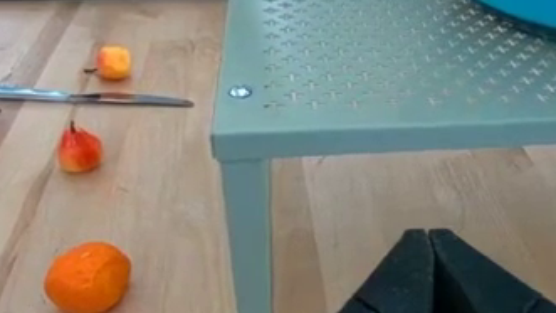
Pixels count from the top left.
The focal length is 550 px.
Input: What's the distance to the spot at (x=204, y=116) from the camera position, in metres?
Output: Looks like 0.494 m.
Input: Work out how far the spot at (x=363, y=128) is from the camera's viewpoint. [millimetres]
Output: Estimated at 202 mm.
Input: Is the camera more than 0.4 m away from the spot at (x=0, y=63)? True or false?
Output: true
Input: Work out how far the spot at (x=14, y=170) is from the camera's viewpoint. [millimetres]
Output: 443 mm.
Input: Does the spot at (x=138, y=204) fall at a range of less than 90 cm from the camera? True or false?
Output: true
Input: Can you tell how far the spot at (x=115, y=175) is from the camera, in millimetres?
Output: The depth is 432 mm.
